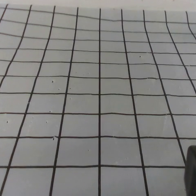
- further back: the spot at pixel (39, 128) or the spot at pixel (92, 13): spot at pixel (92, 13)
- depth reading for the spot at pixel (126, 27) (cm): 53.8
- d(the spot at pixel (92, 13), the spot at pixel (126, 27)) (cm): 9.2
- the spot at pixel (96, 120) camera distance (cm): 34.3
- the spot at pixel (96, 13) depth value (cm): 57.2
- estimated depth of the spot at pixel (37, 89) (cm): 38.5
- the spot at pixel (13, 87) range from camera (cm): 38.5
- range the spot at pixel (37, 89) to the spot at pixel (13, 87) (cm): 3.6
